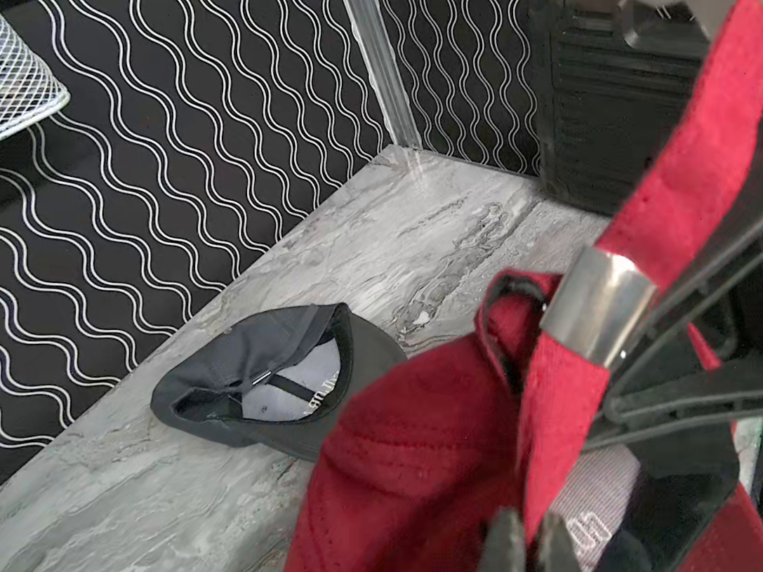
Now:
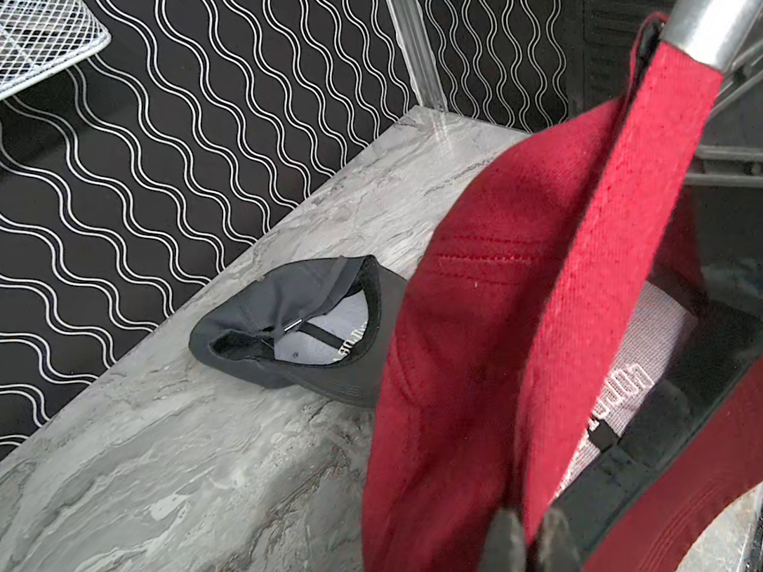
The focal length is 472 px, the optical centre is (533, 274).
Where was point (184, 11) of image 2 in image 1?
[150, 62]
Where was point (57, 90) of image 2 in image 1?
[15, 146]
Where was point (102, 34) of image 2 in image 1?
[60, 94]
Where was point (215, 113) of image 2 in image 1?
[182, 161]
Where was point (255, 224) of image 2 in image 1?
[224, 270]
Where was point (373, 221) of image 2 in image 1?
[345, 265]
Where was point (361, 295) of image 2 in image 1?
[332, 344]
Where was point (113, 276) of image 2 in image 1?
[71, 332]
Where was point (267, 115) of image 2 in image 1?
[237, 160]
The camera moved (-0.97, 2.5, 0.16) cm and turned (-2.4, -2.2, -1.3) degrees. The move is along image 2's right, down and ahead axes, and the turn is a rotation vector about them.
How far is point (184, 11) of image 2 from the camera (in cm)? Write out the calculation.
Same point in image 1: (150, 62)
Lens distortion: small, but non-square pixels can throw off triangulation
Depth ≈ 56.0 cm
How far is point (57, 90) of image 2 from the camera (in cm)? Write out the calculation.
Same point in image 1: (15, 146)
Lens distortion: small, but non-square pixels can throw off triangulation
Depth ≈ 47.5 cm
